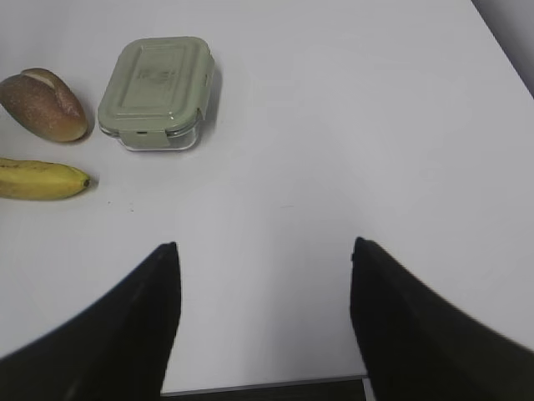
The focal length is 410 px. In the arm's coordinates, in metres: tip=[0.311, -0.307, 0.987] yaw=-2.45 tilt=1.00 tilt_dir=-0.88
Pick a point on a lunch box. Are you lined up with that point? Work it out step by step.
Lunch box: at (154, 79)
Spot straight below the gripper: (259, 382)
Gap right in the picture ≈ -0.107 m
Gap up in the picture ≈ 0.281 m
Picture right, in the arm's axes = (cos(yaw), sin(yaw)) = (cos(-2.45), sin(-2.45)) = (-0.770, -0.638)
Picture up, in the arm's axes = (-sin(yaw), cos(yaw)) = (0.638, -0.770)
Move = gap right × picture right + gap up × picture up = -0.107 × (-0.770, -0.638) + 0.281 × (0.638, -0.770) = (0.262, -0.148) m
New position = tip + move = (0.311, -0.307) + (0.262, -0.148) = (0.573, -0.455) m
Length of the move = √(0.262² + (-0.148)²) = 0.301 m
Lined up (within 0.02 m)? 0.301 ≥ 0.02, so no
